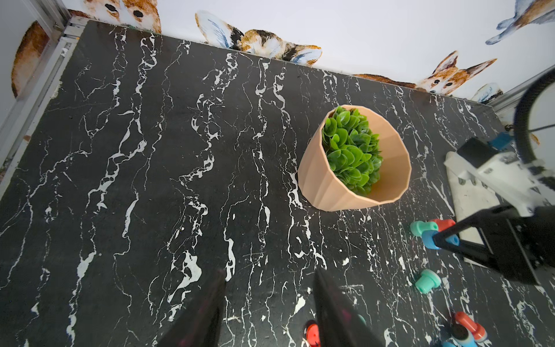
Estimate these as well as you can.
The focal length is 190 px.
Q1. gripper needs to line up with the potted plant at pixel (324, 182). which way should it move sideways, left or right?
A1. Right

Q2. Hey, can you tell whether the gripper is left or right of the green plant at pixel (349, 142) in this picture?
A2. Left

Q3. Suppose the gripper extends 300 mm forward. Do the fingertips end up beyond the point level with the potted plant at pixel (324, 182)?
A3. Yes

